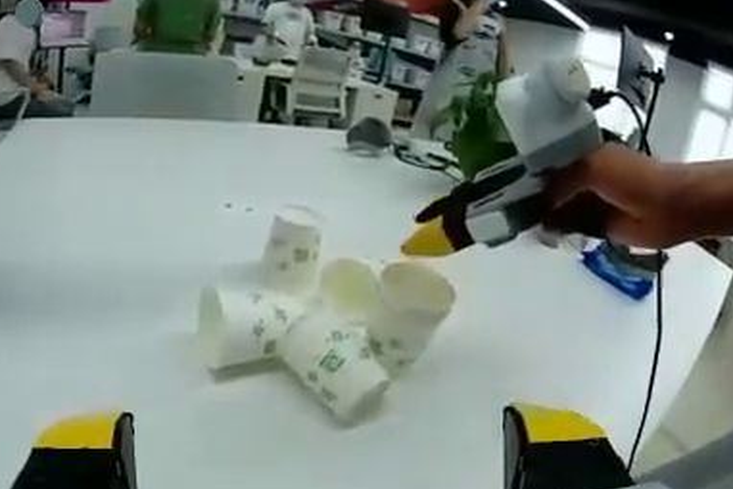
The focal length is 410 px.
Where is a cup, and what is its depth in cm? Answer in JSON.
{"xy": [327, 351], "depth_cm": 32.0}
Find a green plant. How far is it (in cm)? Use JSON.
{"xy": [480, 140], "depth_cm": 81.1}
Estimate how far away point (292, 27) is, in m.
3.49
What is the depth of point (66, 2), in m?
1.99
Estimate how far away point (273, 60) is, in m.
3.33
